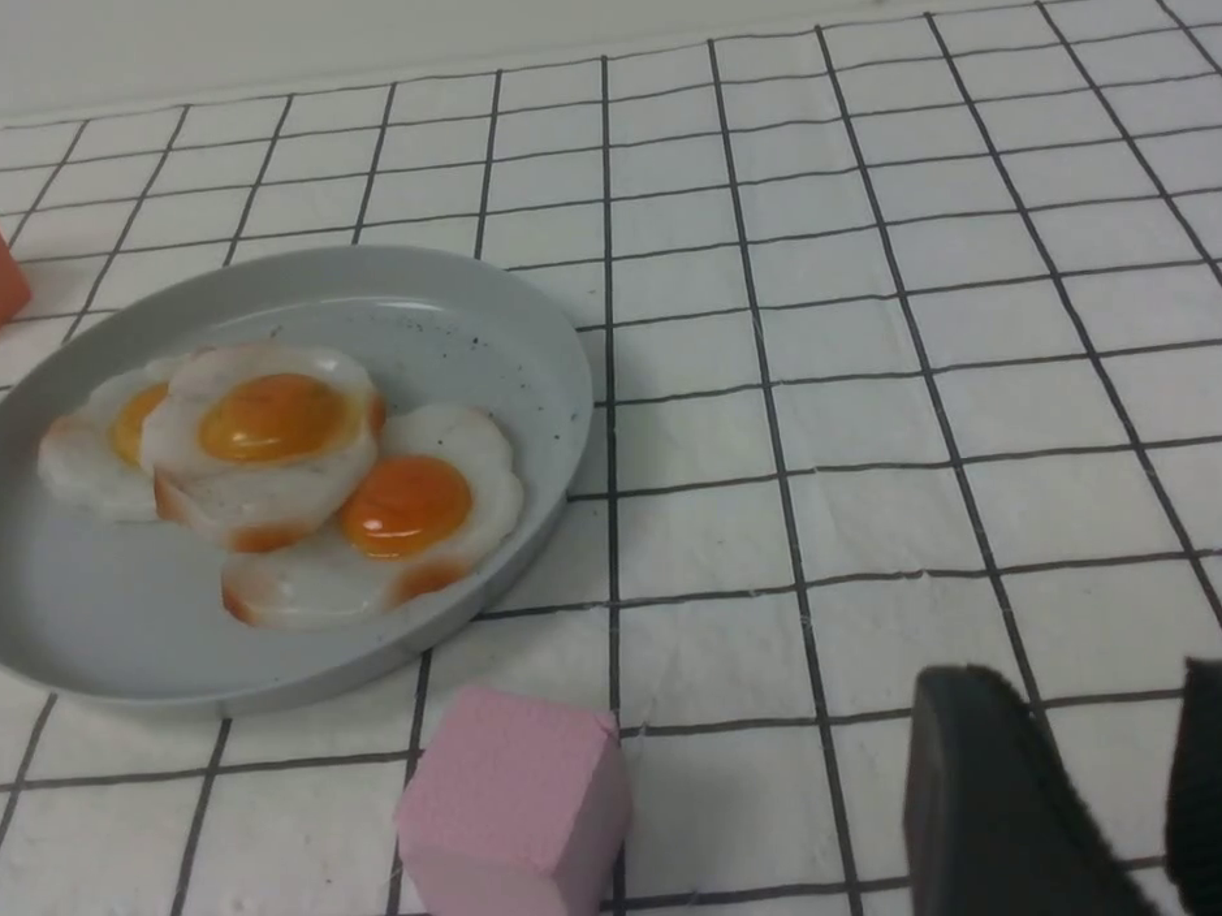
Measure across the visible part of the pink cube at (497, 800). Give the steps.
Actual size ≈ 4.7 cm
Opposite edges: (401, 800), (630, 800)
Apparent size = 630 − 401 = 229 px
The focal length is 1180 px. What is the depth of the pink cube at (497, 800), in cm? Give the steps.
Distance from the camera = focal length × actual size ÷ apparent size = 1180 × 4.7 ÷ 229 = 24.2 cm
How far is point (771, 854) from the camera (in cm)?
24.7
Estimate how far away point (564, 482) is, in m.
0.32
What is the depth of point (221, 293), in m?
0.40
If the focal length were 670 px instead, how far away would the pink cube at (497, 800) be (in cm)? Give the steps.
Distance from the camera = focal length × actual size ÷ apparent size = 670 × 4.7 ÷ 229 = 13.8 cm
